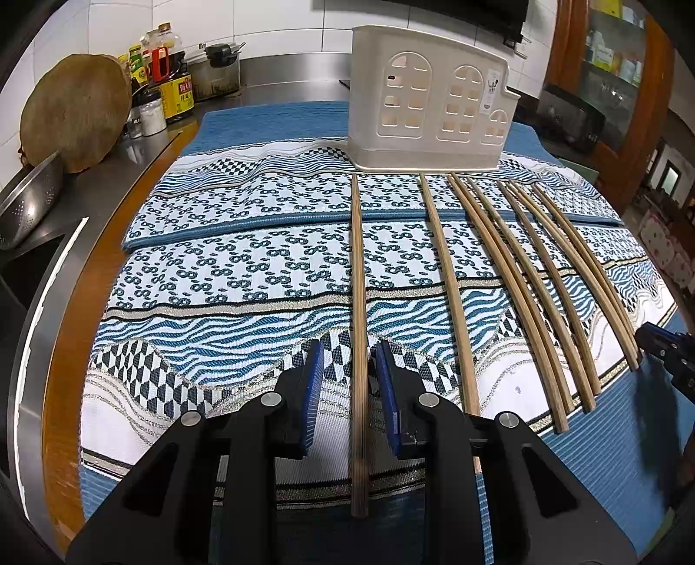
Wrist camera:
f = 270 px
the white holder located at column 428, row 104 camera range ... 19.6 cm
point column 258, row 423 depth from viewpoint ... 6.4 cm
the patterned mat located at column 226, row 278 camera depth ... 15.2 cm
point column 133, row 316 depth estimate ... 12.9 cm
point column 278, row 163 depth from viewpoint ... 23.8 cm
depth at point column 458, row 313 ... 14.1 cm
camera range to point column 474, row 275 ... 16.6 cm
